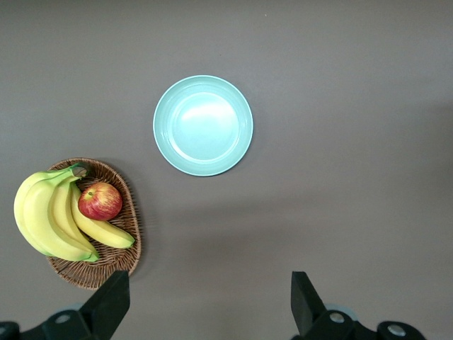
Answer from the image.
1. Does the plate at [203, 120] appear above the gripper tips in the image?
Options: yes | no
yes
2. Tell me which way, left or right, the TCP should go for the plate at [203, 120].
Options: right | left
left
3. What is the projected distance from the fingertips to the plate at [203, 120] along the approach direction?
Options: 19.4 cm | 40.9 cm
40.9 cm
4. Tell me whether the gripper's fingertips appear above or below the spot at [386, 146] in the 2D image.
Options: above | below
below
